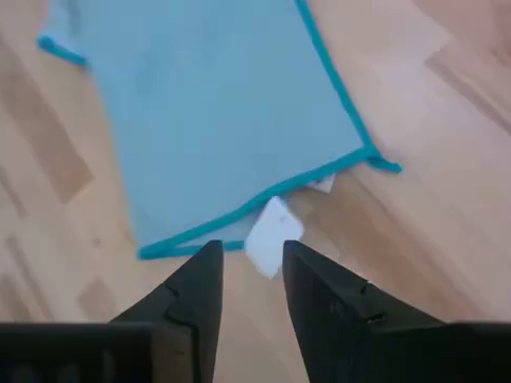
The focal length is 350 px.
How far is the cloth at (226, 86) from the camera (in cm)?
28.2
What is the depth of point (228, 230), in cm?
26.0
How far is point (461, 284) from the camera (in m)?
0.20
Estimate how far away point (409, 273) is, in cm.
21.2
